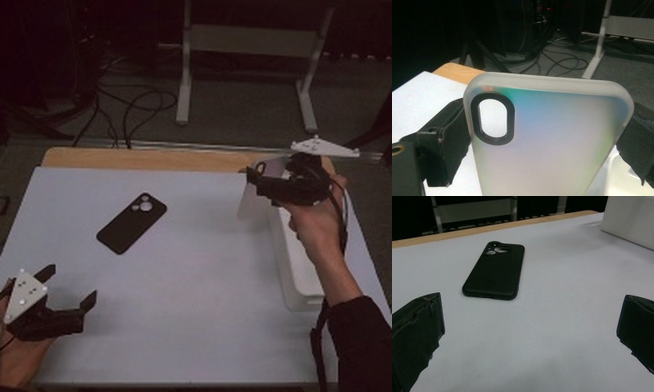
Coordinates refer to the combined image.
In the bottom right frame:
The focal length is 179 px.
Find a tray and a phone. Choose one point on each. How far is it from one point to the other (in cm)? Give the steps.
Tray: pixel (647, 229), depth ≈ 36.7 cm
Phone: pixel (494, 270), depth ≈ 28.1 cm
Difference across the image ≈ 32.5 cm
Depth difference = 36.7 - 28.1 = 8.6 cm
Distance = √(difference across the image² + depth difference²) = √(32.5² + 8.6²) = 33.6 cm
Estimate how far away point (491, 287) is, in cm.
24.9
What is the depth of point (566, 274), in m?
0.30
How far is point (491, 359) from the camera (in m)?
0.17
